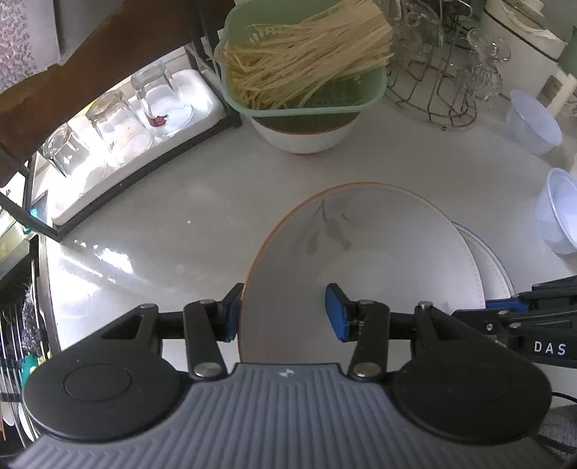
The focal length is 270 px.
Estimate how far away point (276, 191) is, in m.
0.266
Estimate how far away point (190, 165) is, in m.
0.288
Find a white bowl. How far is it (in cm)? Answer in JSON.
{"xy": [301, 144], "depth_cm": 23.5}
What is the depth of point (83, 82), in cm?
19.2
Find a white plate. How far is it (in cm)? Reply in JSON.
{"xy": [377, 240], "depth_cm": 16.6}
